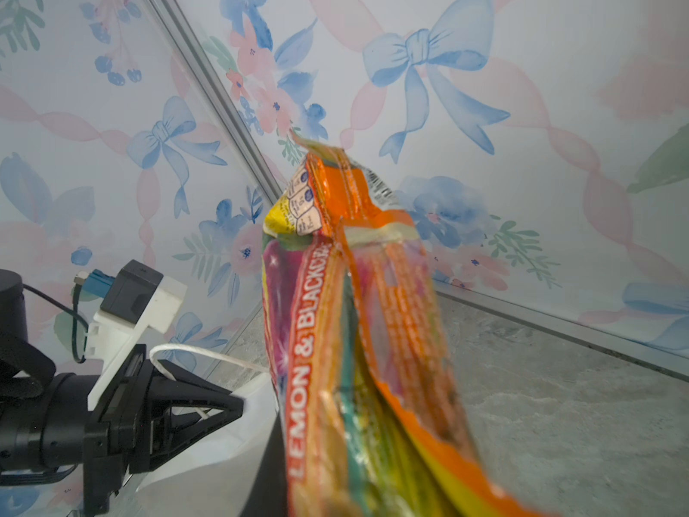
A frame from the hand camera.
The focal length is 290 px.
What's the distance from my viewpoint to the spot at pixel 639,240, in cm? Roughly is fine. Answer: Approximately 35cm.
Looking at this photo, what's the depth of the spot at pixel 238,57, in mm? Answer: Approximately 471mm.
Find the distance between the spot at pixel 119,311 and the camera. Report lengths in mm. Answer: Approximately 183mm.
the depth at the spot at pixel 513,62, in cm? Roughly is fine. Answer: Approximately 30cm.
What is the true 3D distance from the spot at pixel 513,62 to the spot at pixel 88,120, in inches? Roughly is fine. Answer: Approximately 23in.
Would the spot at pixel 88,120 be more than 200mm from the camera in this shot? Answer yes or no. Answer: Yes.
